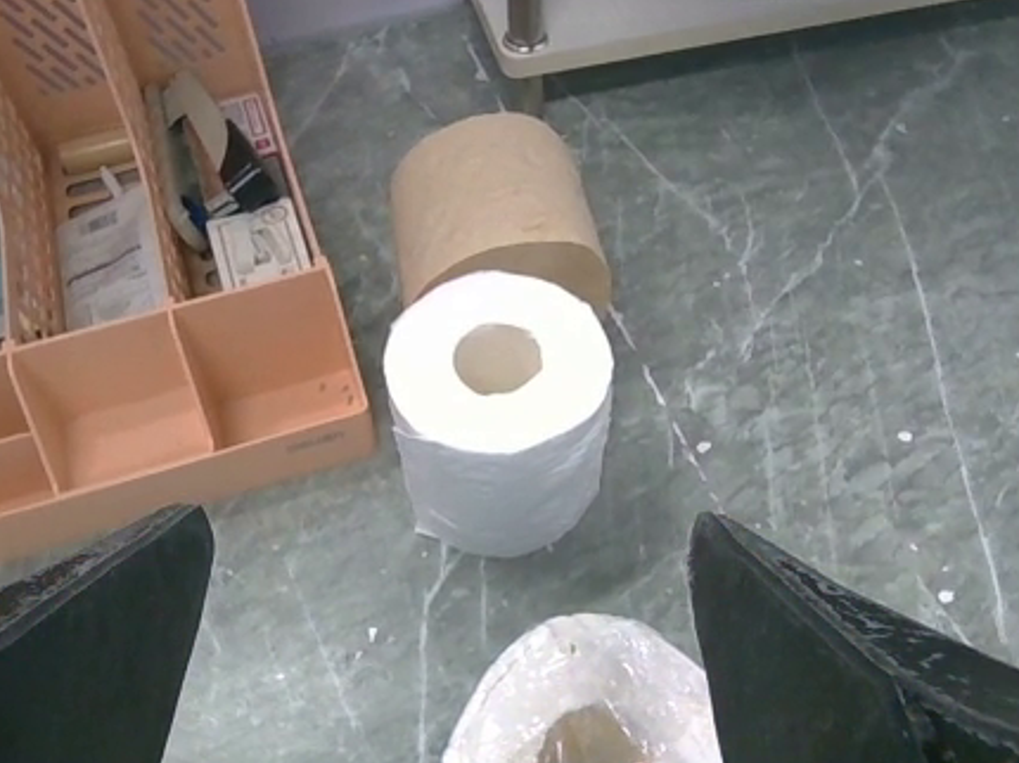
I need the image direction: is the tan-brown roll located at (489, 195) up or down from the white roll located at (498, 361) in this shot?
up
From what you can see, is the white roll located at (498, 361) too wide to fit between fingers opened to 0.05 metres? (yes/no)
yes
